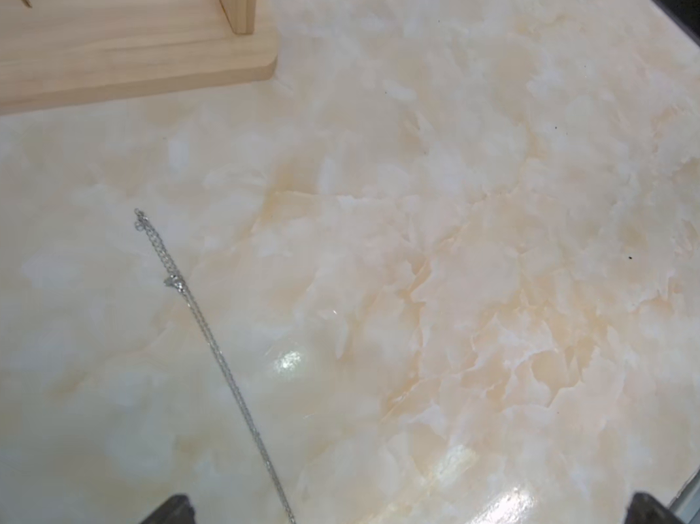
How much should the hand move up or down, in its own frame, to line up with the pale wooden jewelry display stand at <29, 47>? [millimeters] Just the number. Positive means up.
Answer:
+83
In this picture, the pale wooden jewelry display stand at <29, 47> is left of the gripper or right?
Answer:
left
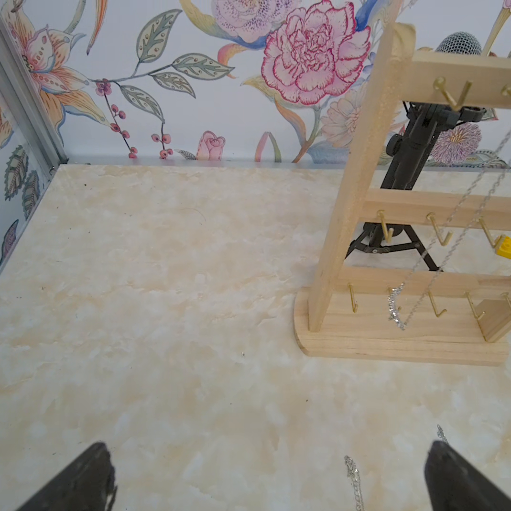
How much should the hand move up or down, in its own frame, to line up with the stand at <362, 173>? [millimeters] Just the number. Positive means up.
Answer:
+48
In this picture, the black microphone tripod at <407, 164> is left of the gripper or right?
Answer:
right
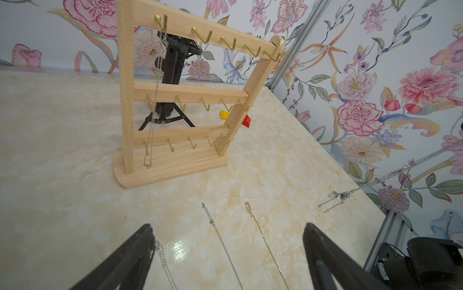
How much should the hand move up or down, in its own frame, to line up with the jewelry display stand at <175, 92>? [millimeters] Just the number. Count up as positive.
Answer:
+40
In this picture, the jewelry display stand at <175, 92> is left of the gripper or right?
Answer:
left
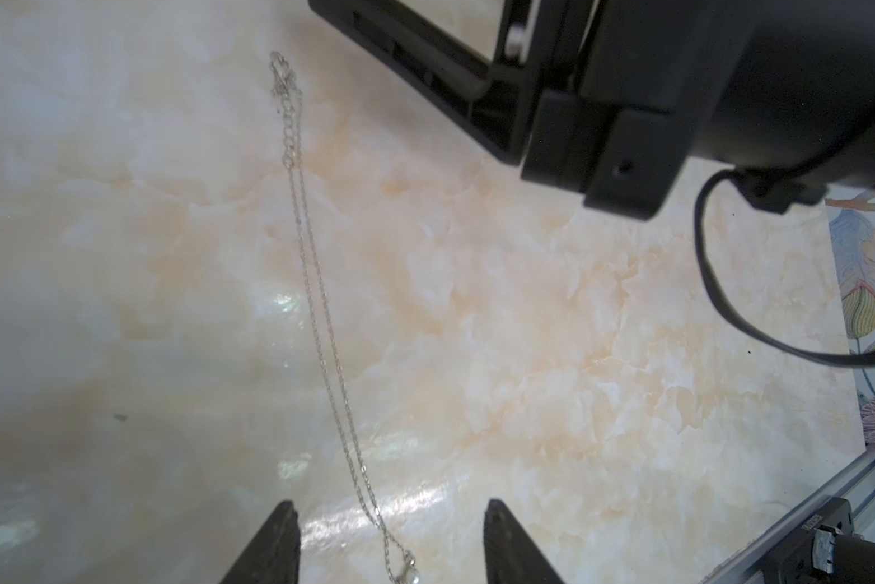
How much should the hand move up or down, in its own frame, to line up with the small pearl pendant at <409, 576>? [millimeters] Just the number. Use signs: + is up.
Answer:
-65
